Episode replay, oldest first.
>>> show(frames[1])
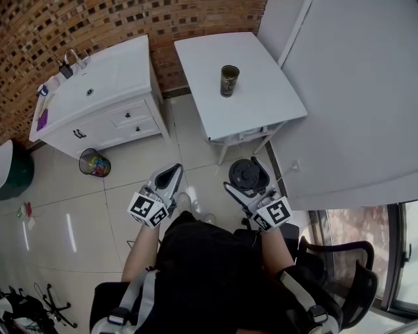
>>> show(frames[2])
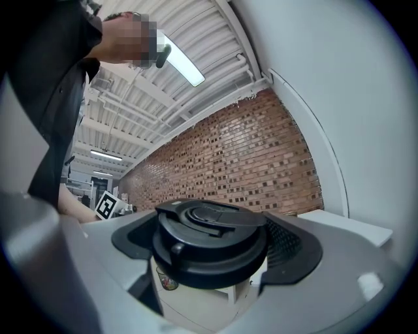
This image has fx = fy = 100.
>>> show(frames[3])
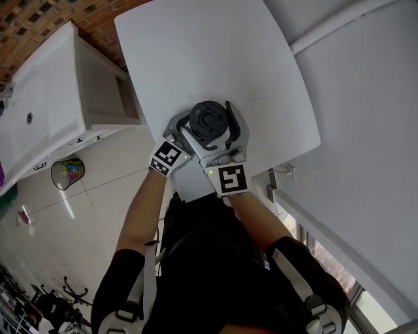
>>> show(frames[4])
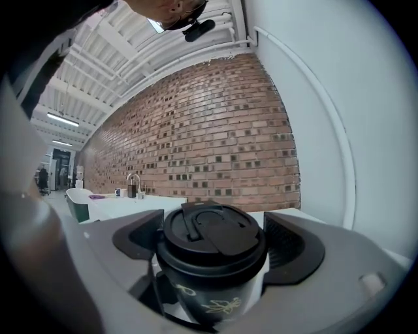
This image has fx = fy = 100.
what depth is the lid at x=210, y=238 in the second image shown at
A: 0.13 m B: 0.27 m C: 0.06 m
C

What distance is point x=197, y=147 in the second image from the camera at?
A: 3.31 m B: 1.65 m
B

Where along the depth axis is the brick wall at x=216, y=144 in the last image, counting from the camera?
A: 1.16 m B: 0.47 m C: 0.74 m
C

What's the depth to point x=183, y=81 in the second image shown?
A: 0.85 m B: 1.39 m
B

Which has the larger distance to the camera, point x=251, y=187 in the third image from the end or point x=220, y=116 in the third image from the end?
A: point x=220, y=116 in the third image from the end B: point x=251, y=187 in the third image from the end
A

